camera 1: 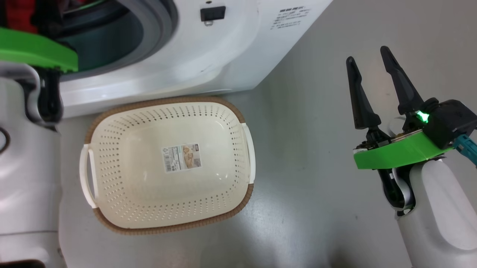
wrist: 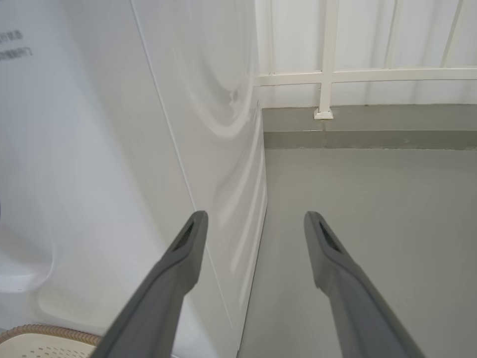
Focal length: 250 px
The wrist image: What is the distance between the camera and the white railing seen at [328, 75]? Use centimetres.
about 100.4 cm
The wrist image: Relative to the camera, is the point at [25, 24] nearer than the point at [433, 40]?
yes
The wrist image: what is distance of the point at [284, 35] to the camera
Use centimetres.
about 104.8 cm
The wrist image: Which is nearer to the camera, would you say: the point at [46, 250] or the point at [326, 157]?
the point at [46, 250]
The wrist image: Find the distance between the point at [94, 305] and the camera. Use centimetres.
about 26.2 cm
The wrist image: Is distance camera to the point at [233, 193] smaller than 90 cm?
yes
